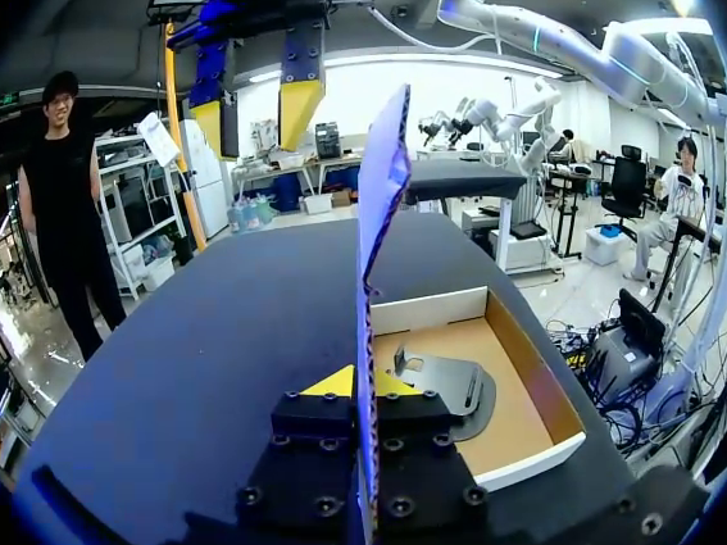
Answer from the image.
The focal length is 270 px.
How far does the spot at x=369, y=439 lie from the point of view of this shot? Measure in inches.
2.5
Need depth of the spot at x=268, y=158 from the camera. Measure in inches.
172.3
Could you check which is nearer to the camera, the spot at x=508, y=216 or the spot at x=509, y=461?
spot at x=509, y=461
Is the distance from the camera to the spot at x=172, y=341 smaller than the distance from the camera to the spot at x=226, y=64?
nope
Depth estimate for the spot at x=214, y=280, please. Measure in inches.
18.8
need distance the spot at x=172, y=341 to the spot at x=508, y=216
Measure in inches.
62.3
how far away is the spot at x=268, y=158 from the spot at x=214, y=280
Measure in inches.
182.7
